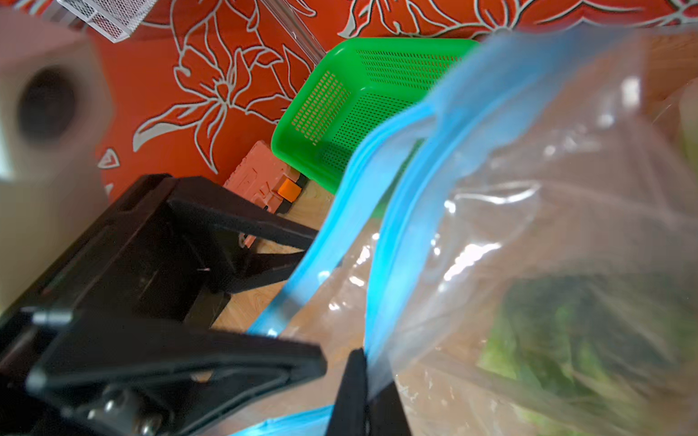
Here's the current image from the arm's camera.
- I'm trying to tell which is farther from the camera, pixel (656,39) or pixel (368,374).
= pixel (656,39)
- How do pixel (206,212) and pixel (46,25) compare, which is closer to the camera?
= pixel (46,25)
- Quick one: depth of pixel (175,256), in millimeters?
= 142
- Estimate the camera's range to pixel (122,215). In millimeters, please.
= 132
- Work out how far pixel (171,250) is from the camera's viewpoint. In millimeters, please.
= 141
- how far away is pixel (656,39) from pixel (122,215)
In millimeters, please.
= 554
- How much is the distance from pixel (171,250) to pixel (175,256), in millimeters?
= 3
